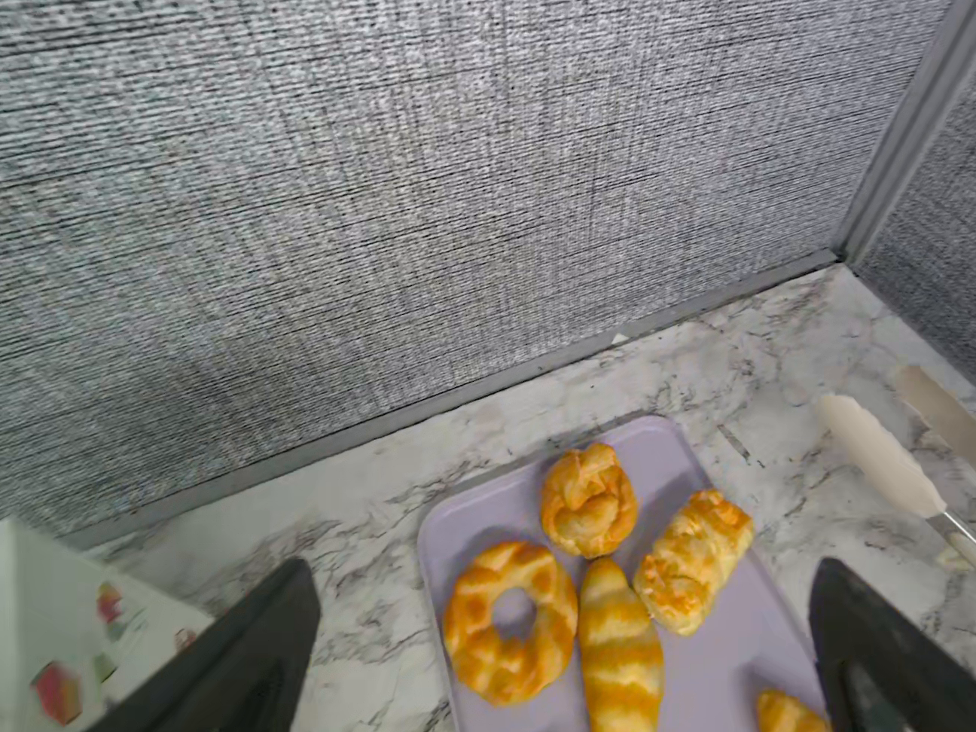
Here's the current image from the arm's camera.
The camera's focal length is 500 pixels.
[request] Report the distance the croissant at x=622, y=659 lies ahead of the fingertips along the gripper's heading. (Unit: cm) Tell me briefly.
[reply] 15.3 cm in the pointing direction.
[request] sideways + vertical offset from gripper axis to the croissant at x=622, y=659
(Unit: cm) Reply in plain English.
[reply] 5.0 cm right and 29.1 cm down to line up with the croissant at x=622, y=659.
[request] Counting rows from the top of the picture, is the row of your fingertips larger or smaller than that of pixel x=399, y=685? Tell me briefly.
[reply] The row number is smaller for the fingertips.
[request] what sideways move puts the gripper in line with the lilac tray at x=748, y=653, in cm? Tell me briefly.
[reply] Best guess: 15.4 cm right.
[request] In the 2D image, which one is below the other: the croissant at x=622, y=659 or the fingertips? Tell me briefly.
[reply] The croissant at x=622, y=659 appears below the fingertips in the 2D image.
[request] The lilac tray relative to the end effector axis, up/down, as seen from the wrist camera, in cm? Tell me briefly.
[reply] 32.3 cm down in the wrist view.
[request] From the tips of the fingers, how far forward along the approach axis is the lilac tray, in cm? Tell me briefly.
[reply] 17.4 cm.
